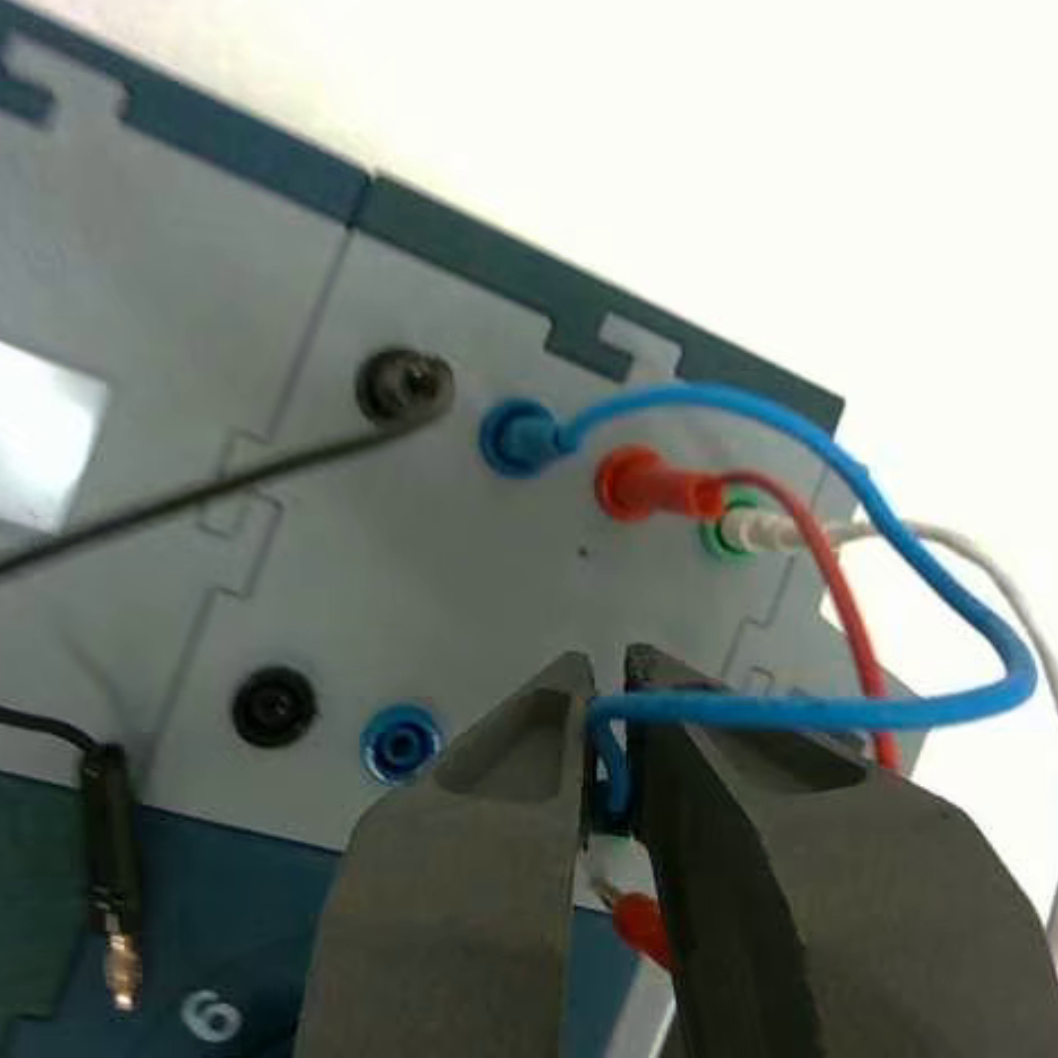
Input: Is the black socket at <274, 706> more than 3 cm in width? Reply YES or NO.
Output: NO
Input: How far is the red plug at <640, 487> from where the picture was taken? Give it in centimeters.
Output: I'd estimate 17.0 cm.
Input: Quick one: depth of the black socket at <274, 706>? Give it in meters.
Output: 0.161 m from the camera.
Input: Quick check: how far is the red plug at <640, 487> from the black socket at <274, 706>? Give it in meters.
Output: 0.073 m or so.
